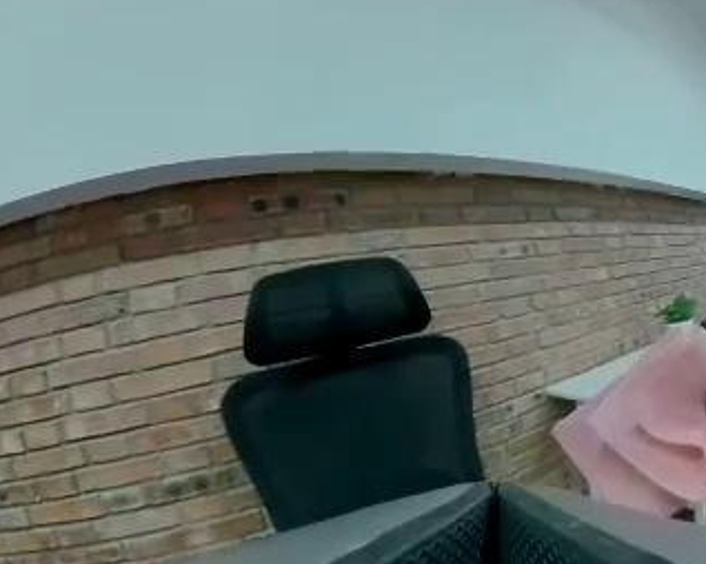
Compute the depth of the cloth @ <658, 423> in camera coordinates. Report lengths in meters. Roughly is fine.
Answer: Its depth is about 0.12 meters.
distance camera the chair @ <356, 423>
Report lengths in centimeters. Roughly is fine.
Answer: Roughly 68 centimeters.
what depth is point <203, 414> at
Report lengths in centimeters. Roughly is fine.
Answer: Estimated at 75 centimeters.
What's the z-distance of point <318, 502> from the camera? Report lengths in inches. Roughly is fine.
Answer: Somewhere near 24 inches.
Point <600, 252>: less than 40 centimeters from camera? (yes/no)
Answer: No
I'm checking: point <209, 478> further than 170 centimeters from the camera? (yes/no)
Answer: No
